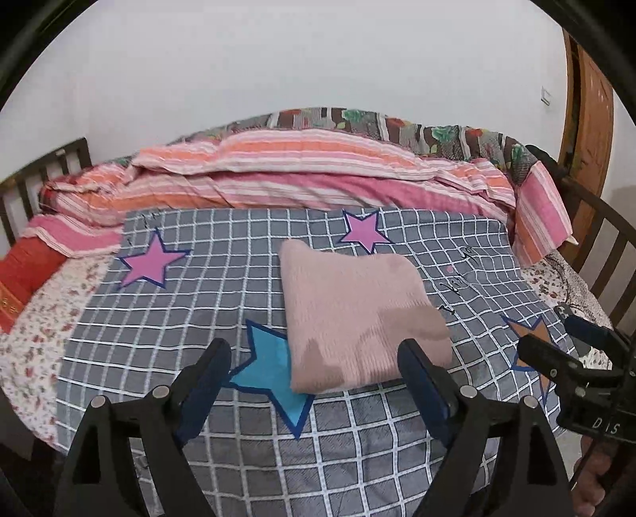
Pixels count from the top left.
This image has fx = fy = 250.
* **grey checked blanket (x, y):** column 167, row 318
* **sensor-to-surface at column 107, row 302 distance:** 13.1 inches.
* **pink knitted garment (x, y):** column 358, row 318
